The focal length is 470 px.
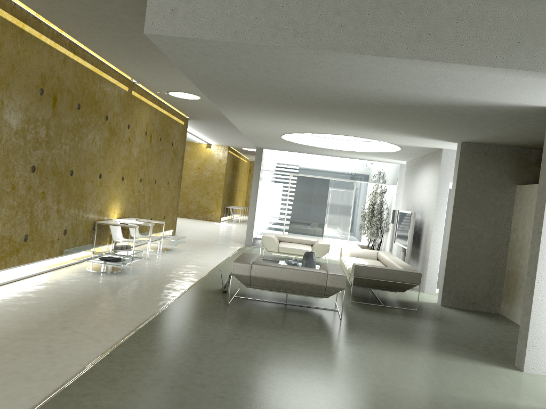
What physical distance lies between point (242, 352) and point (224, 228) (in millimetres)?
13237

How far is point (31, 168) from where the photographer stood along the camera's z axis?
611 centimetres

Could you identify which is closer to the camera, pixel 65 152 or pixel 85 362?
pixel 85 362

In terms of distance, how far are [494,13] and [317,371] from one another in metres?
3.29

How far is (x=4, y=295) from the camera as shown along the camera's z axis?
5341 mm

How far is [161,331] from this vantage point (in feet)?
15.5

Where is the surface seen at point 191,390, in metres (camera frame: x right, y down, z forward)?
(-0.59, 1.36, 3.45)

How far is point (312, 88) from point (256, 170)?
25.7 ft

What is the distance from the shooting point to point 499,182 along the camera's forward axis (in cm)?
764

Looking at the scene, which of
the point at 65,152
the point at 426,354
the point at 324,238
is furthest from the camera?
the point at 324,238

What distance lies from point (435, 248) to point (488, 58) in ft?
18.2

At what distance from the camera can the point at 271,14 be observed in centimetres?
386

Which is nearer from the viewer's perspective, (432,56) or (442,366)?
(432,56)

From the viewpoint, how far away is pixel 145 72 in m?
8.05

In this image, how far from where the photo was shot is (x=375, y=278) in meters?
7.17

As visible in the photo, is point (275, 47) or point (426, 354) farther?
point (426, 354)

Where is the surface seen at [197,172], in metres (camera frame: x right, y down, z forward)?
(-3.26, -1.36, 20.30)

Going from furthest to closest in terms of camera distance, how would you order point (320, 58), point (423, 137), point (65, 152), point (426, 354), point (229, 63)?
point (423, 137)
point (65, 152)
point (426, 354)
point (229, 63)
point (320, 58)

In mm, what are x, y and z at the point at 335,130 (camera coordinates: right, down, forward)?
(1066, -1267, 8114)

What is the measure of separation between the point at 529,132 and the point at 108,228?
700 cm

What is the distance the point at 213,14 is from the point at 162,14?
0.43 metres

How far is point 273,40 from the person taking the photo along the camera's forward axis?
3867 mm

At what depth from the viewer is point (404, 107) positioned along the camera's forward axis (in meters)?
5.60
